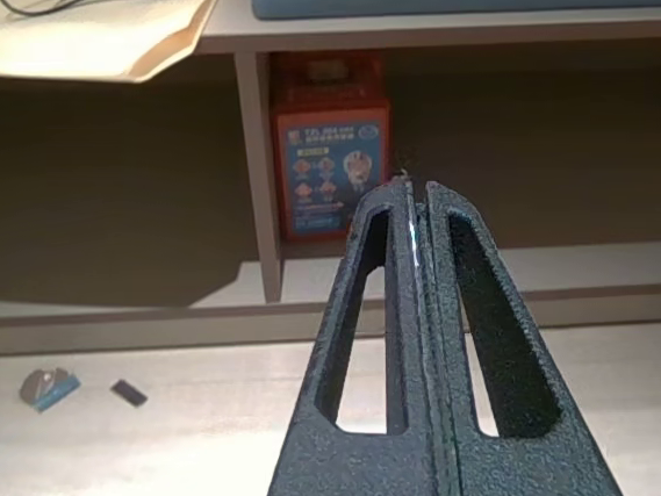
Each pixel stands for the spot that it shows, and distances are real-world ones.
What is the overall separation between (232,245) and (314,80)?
23.2 cm

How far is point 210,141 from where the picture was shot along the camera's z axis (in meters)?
1.11

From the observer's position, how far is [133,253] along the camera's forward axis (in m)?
0.96

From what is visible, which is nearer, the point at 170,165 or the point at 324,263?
the point at 324,263

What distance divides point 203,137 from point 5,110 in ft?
1.08

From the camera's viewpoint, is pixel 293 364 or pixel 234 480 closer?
pixel 234 480

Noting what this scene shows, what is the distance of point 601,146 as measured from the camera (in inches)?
42.81

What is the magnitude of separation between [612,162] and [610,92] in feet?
0.57

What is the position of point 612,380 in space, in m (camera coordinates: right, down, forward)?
(0.337, 0.157, 0.894)

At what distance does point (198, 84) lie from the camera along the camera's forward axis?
47.80 inches

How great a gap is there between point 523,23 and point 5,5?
466 millimetres

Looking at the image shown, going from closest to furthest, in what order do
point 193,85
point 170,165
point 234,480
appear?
point 234,480 → point 170,165 → point 193,85

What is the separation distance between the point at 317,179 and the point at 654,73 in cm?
65.3

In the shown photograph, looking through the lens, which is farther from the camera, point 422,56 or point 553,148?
point 422,56

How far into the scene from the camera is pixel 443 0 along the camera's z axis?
670 millimetres

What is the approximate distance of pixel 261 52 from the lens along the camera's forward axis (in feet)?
2.28

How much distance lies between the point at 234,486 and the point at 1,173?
57.7 centimetres

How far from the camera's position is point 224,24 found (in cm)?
67.4

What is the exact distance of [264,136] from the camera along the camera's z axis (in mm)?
750

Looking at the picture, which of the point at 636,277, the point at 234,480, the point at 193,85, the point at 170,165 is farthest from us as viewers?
the point at 193,85

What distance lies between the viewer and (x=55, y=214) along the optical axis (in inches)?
40.05

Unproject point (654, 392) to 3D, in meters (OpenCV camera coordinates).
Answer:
(0.383, 0.169, 0.882)

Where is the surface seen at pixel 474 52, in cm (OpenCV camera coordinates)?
(23.4, -31.8, 121.6)
